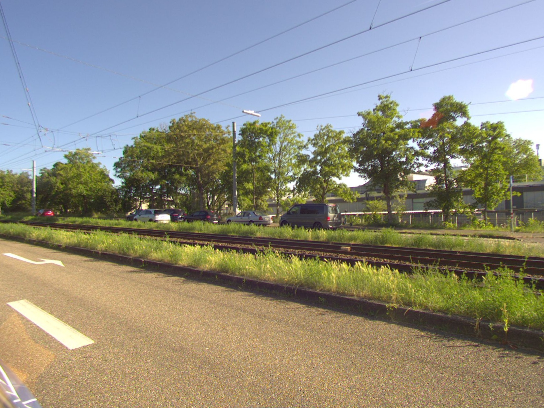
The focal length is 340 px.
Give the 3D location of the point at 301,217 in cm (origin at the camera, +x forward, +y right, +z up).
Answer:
(2427, 208, -94)

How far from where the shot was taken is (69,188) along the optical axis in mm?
62658

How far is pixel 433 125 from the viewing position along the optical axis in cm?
2680

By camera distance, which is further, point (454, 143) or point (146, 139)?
point (146, 139)

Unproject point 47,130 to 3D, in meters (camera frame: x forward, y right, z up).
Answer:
(24.93, -16.53, 5.24)

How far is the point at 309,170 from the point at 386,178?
52.7ft

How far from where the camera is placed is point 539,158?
78.5 m

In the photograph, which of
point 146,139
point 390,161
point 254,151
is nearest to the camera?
point 390,161

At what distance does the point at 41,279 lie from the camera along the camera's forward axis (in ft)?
24.0

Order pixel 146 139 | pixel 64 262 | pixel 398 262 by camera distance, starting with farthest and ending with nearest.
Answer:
pixel 146 139, pixel 64 262, pixel 398 262

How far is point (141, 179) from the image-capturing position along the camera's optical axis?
53.0 meters

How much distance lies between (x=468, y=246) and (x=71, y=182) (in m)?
67.0

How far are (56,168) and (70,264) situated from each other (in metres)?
79.2

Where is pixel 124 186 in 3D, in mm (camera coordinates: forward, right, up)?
(54201, -23531, 2699)

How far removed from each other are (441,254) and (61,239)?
45.7 feet

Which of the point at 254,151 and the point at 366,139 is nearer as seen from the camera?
the point at 366,139

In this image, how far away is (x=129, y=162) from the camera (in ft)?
157

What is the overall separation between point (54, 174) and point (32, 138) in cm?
4183

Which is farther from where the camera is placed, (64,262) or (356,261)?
(64,262)

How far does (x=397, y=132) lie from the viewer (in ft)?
79.5

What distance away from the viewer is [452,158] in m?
25.9

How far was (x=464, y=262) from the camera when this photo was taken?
32.2 feet

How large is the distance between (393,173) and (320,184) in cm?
1069
